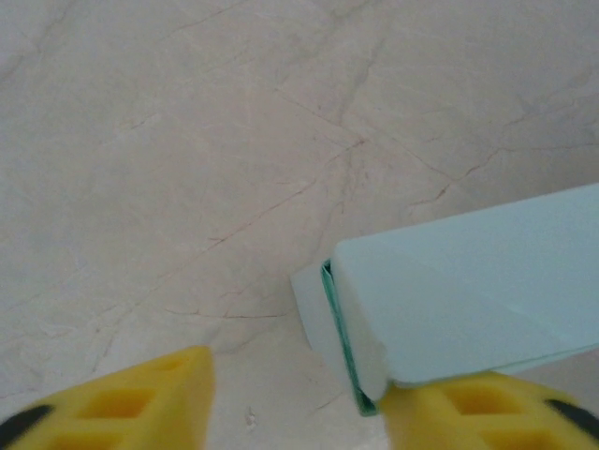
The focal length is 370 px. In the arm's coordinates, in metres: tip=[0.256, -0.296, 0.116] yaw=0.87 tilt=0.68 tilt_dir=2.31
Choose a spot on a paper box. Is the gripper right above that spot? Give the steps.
Paper box: pixel (477, 291)
Spot straight below the gripper: (276, 336)
Offset right in the picture ≈ 0.043 m
Offset up in the picture ≈ 0.018 m
Picture right, in the arm's axes = (cos(yaw), sin(yaw)) = (cos(0.87), sin(0.87)) = (0.645, 0.764)
Picture up, in the arm's axes = (-sin(yaw), cos(yaw)) = (-0.764, 0.645)
Move = offset right * picture right + offset up * picture up = 0.043 * (0.645, 0.764) + 0.018 * (-0.764, 0.645) = (0.014, 0.044) m
Goal = tip + move = (0.256, -0.296) + (0.014, 0.044) = (0.270, -0.252) m
Distance to move = sqrt(0.014^2 + 0.044^2) = 0.046 m
Lined up (within 0.02 m)? 0.046 >= 0.02, so no
